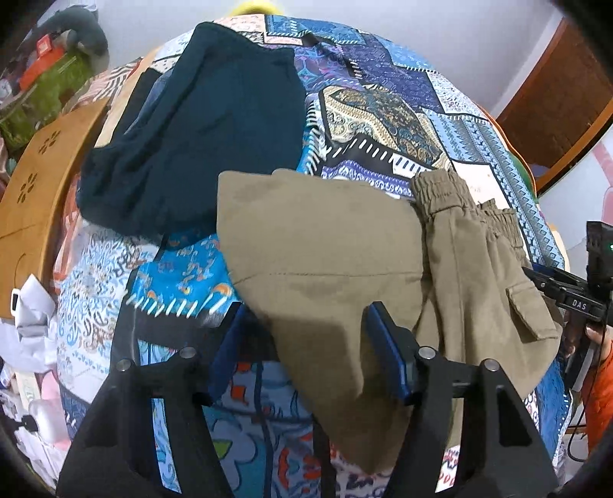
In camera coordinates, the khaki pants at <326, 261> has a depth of 0.117 m.
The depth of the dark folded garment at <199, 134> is 0.222 m.
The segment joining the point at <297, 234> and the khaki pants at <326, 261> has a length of 0.020 m.
